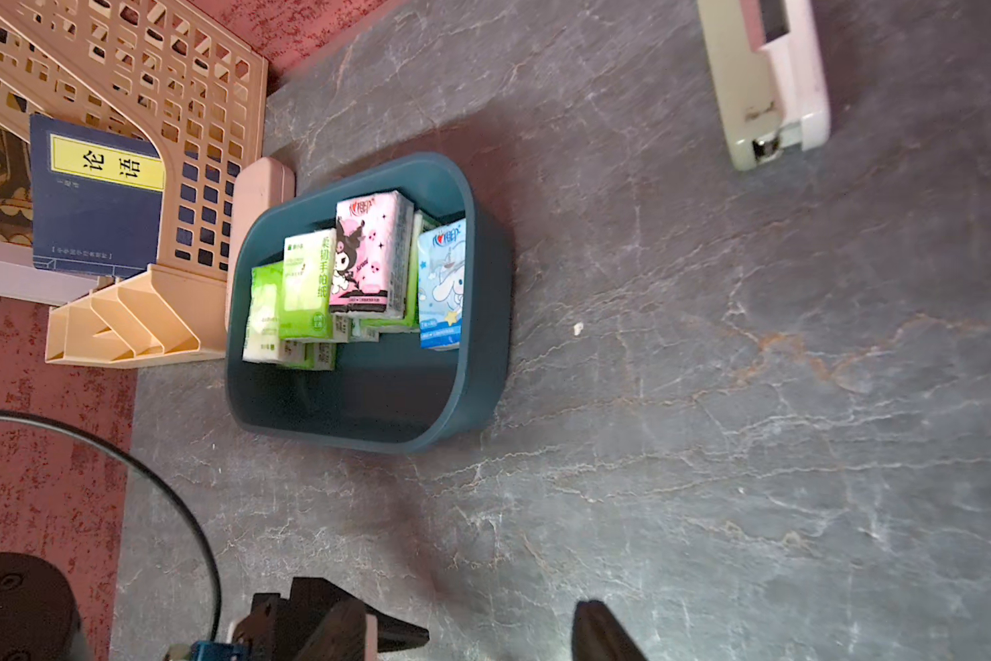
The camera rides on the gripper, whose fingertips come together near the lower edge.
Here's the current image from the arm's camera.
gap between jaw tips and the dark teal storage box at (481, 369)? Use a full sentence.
Right now, the dark teal storage box at (481, 369) is 0.162 m from the gripper tips.

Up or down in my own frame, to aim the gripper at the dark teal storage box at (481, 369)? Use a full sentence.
To aim directly at the dark teal storage box at (481, 369), the end effector must shift, in its own frame, down.

